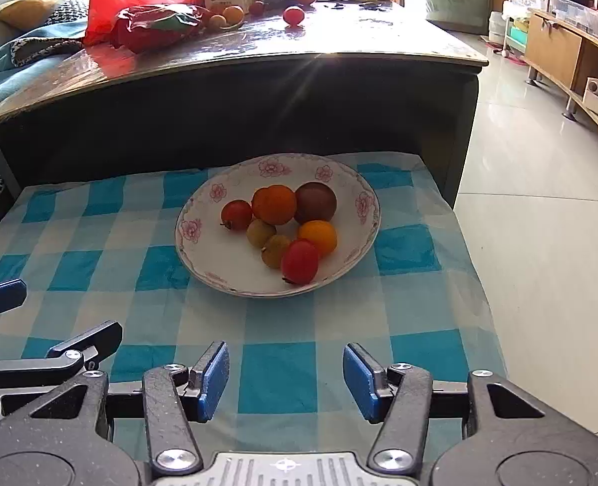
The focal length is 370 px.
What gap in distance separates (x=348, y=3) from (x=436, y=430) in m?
0.720

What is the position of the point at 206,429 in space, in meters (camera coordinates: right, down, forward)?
(-0.062, 0.126, 0.223)

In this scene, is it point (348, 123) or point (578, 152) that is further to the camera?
point (578, 152)

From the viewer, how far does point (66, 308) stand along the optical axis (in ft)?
0.996

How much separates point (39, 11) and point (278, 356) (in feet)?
4.613

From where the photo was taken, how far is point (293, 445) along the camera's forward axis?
0.694 feet

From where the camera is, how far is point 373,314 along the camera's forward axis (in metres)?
0.277

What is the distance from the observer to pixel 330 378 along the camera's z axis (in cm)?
24.4

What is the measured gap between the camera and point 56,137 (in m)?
0.382

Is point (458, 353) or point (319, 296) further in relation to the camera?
point (319, 296)

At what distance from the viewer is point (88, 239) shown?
0.368m

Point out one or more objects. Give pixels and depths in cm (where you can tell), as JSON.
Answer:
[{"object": "wooden cabinet", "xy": [586, 54]}, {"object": "dark coffee table", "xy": [236, 74], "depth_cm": 33.4}, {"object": "dark brown round fruit", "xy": [316, 202], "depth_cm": 31.3}, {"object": "white flowered plate", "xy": [196, 229], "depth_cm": 33.4}]

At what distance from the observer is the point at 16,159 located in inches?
15.99

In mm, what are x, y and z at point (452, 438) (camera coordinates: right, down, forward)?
(101, 125, 200)

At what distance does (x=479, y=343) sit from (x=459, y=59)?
262mm

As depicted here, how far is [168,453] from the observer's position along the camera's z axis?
55 mm

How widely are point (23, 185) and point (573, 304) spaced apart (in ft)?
3.209

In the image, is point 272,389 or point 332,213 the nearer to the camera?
point 272,389
